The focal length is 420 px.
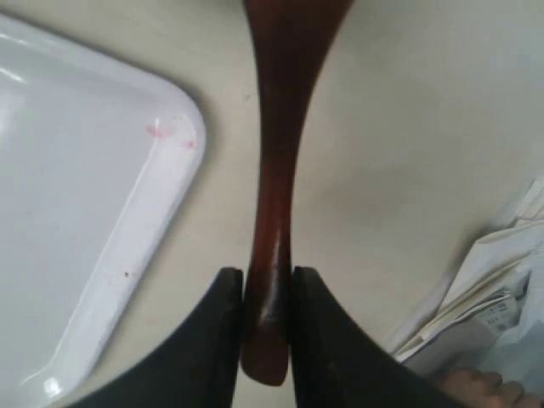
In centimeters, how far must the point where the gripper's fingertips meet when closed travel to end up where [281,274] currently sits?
1.9

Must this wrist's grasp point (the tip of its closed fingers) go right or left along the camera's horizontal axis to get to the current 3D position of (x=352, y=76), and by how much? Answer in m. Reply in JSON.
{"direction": "right", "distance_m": 0.042}

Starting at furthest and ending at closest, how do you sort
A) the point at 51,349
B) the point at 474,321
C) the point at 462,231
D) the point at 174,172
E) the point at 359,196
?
the point at 474,321
the point at 462,231
the point at 359,196
the point at 51,349
the point at 174,172

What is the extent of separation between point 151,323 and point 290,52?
0.677ft

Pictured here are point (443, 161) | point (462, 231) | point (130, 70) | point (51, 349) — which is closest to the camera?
point (130, 70)

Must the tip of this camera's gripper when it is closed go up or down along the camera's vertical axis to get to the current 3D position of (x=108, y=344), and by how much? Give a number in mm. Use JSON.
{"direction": "down", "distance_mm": 56}

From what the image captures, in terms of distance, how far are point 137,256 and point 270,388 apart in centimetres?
22.0

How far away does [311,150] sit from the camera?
0.758 ft

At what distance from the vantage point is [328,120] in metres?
0.225

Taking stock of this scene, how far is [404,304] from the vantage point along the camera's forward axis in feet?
1.320

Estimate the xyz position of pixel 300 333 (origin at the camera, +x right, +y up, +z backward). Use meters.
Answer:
(0.007, -0.033, -0.096)

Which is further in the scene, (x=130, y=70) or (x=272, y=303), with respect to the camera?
(x=130, y=70)

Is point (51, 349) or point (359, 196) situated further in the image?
point (359, 196)

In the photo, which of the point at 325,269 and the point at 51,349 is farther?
the point at 325,269

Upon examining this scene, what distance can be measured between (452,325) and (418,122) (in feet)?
0.971

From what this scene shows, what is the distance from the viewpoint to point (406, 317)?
1.381 feet

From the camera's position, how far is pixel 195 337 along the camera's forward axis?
0.080 meters

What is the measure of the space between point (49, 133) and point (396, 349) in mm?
415

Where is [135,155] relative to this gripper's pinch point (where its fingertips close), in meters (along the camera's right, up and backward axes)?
(-0.057, 0.045, -0.059)

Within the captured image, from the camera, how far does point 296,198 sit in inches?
9.71

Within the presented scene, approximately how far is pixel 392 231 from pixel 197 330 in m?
0.260

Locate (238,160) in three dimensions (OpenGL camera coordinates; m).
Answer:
(-0.016, 0.013, -0.210)

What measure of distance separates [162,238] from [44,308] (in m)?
0.062

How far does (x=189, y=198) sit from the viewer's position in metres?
0.208

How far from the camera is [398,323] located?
1.376 ft

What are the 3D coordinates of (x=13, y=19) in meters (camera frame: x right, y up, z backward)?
(-0.079, 0.051, -0.130)

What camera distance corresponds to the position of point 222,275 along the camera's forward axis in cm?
10.8
